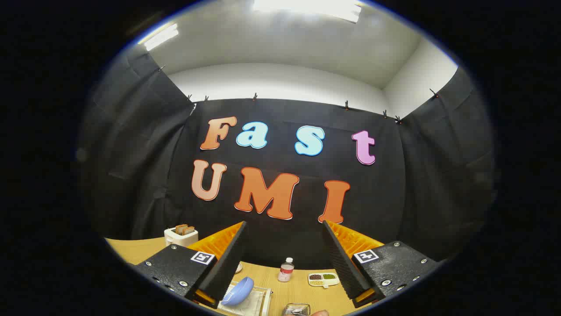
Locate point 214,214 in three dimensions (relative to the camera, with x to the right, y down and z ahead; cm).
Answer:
(-44.3, 36.8, 77.9)

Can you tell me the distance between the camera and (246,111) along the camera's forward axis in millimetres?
1013

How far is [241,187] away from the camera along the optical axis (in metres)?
0.817

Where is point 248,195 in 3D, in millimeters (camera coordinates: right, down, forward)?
(-206, 215, 796)

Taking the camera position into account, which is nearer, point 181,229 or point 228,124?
point 181,229

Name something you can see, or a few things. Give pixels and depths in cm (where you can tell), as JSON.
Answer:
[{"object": "worktop", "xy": [298, 287]}, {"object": "pale dish rack", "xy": [256, 303]}, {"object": "white toaster", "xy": [180, 239], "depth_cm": 44.1}, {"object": "blue plate", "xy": [238, 292]}, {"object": "small bottle", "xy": [285, 270], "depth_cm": 43.9}, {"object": "white divided tray", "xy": [323, 279]}]

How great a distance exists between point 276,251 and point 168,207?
890 mm

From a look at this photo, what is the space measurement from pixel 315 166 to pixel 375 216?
522 millimetres

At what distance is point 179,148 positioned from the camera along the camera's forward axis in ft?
3.115

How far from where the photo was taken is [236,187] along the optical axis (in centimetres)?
82.1

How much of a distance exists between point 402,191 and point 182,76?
394.8 cm

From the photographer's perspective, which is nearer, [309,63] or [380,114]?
[380,114]

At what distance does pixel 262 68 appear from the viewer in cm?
182.8

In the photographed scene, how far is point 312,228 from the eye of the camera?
706 mm

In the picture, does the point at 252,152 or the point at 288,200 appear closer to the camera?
the point at 288,200

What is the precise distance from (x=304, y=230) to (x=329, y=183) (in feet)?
1.095

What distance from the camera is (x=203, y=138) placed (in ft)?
3.173

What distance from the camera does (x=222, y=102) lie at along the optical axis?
108.0 cm
